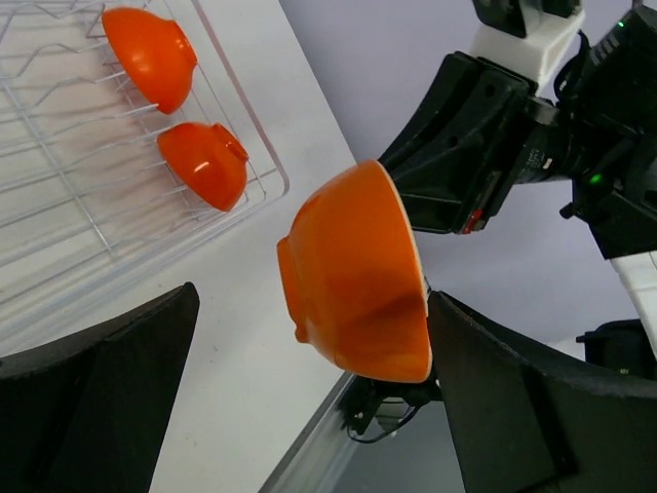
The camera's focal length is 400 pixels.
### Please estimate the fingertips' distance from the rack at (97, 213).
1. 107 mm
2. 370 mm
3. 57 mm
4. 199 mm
2

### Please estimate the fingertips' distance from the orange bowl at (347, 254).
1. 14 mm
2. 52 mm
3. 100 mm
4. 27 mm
4

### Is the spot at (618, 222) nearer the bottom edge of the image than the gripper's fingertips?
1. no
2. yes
1

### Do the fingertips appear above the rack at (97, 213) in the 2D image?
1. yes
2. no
2

